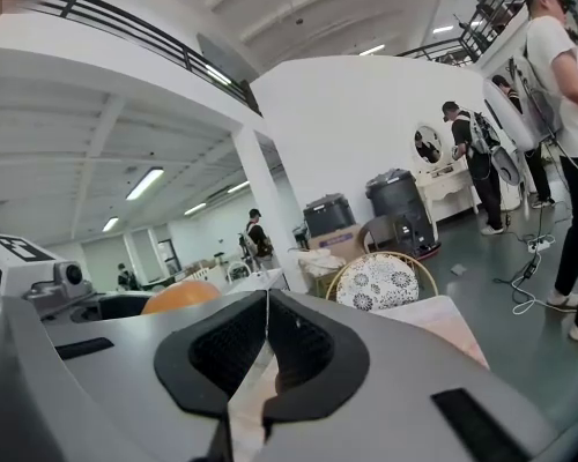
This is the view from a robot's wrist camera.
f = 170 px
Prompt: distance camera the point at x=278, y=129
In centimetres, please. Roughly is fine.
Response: 272 centimetres

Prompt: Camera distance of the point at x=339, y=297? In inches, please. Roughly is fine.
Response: 36 inches

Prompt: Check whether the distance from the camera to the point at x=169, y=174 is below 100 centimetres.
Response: no

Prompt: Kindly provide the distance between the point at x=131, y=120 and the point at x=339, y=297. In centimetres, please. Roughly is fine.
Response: 243 centimetres

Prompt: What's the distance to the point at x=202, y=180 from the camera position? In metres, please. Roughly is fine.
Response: 3.86 metres

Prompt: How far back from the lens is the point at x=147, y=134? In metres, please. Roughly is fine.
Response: 1.50 metres

